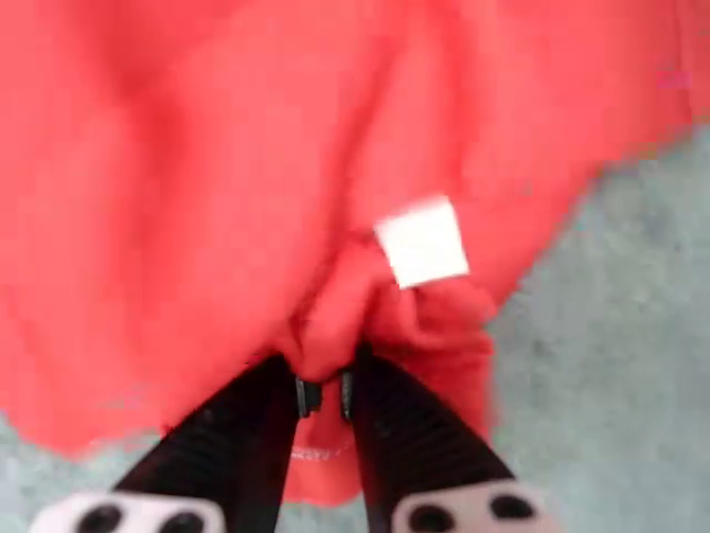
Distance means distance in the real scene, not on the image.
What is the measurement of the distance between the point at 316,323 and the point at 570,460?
73 millimetres

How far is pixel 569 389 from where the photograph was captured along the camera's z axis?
11.8cm

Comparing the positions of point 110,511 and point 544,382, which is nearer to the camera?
point 110,511

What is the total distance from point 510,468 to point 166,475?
84 mm

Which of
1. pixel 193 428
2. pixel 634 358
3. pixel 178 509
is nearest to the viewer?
pixel 178 509

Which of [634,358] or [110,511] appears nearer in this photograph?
[110,511]

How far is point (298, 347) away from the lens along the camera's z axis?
11.2 cm

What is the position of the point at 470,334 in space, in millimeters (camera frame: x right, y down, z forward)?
(28, 16, 108)

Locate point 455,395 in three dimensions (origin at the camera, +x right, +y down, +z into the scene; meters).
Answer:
(0.025, 0.030, 0.114)

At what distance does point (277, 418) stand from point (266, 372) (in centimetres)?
1.3

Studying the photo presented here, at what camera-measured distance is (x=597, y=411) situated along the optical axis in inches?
4.69

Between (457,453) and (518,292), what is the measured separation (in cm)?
3.9

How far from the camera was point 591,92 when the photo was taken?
8.5 cm

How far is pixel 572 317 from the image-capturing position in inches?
4.41

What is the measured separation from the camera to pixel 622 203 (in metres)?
0.10

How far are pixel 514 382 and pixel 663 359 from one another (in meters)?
0.03

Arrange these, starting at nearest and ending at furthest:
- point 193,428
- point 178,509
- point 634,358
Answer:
point 178,509 < point 193,428 < point 634,358

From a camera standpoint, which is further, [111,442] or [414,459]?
[111,442]

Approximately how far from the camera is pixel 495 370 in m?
0.12

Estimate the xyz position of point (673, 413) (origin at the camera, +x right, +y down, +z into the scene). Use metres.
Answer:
(0.078, 0.035, 0.118)

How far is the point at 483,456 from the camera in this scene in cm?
8.6

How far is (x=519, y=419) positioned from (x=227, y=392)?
0.07 m

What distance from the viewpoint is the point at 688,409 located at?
118mm
